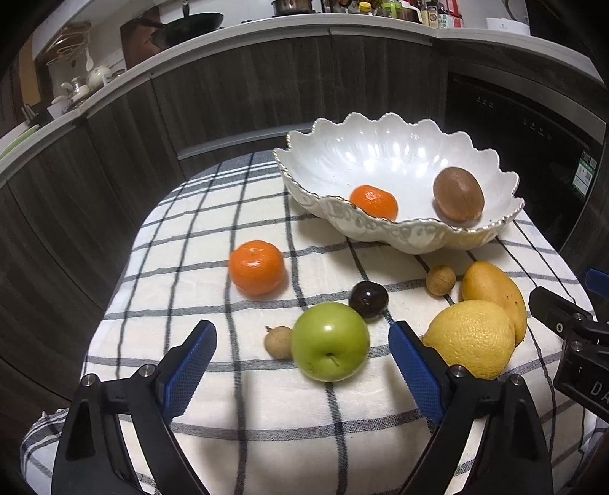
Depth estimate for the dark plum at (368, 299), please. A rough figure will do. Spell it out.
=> six inches
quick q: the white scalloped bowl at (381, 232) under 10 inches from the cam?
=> yes
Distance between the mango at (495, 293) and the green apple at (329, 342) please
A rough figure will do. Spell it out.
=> five inches
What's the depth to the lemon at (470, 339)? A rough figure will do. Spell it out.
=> four inches
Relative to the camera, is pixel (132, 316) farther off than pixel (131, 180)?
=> no
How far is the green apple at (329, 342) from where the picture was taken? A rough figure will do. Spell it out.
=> five inches
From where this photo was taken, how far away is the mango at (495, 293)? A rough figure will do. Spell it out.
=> five inches
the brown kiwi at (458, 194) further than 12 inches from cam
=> no
